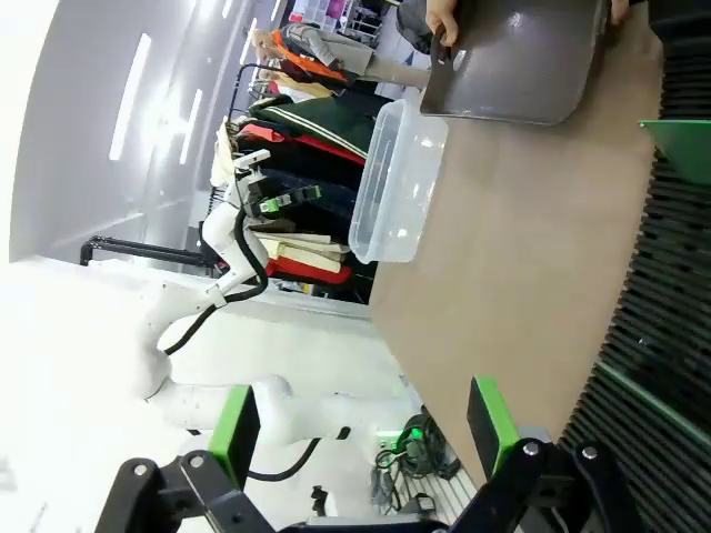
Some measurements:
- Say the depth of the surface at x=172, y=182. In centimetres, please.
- around 496 cm
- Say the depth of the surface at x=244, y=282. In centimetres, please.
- around 94 cm
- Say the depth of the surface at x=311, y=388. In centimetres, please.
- around 206 cm
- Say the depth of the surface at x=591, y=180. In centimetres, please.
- around 35 cm
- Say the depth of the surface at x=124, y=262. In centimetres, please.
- around 223 cm
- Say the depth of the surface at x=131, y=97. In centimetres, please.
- around 282 cm
